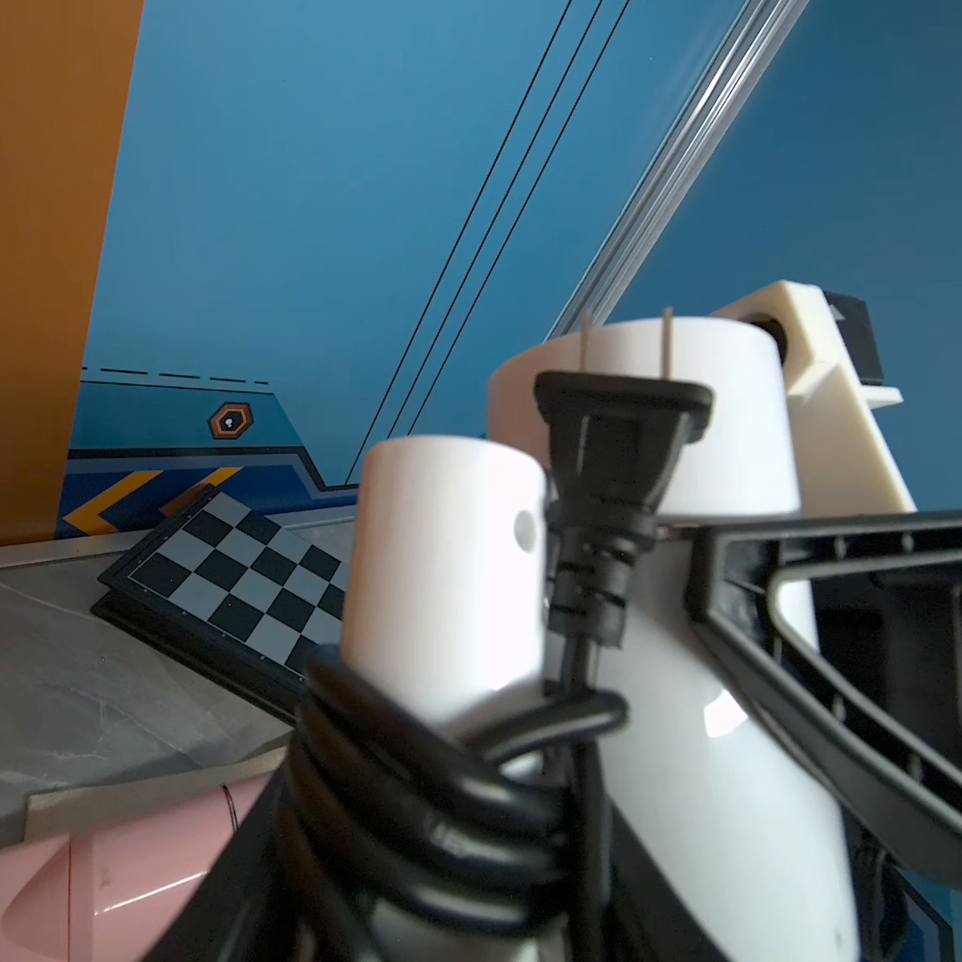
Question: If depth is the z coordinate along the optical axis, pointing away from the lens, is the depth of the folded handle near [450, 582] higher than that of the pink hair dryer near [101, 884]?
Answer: no

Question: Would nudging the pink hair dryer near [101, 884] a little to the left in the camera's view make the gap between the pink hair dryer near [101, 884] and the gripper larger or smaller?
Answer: larger

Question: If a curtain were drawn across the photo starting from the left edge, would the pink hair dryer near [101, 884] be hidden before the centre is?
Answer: yes

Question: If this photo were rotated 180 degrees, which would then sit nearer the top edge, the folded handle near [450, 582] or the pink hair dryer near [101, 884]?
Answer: the pink hair dryer

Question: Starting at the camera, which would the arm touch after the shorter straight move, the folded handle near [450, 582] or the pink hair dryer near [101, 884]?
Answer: the folded handle

